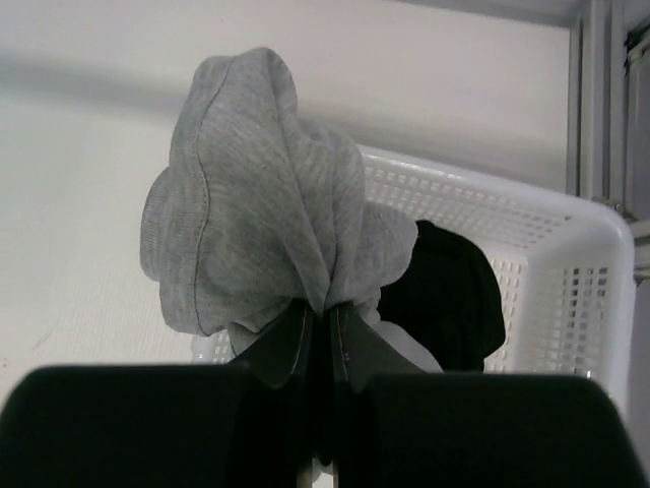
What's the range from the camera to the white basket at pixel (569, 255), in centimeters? 39.2 cm
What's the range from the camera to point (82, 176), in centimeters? 44.9 cm
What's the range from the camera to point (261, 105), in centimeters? 12.0 cm
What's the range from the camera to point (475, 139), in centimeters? 47.3 cm
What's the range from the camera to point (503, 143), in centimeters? 47.3 cm
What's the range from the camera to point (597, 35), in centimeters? 46.4 cm
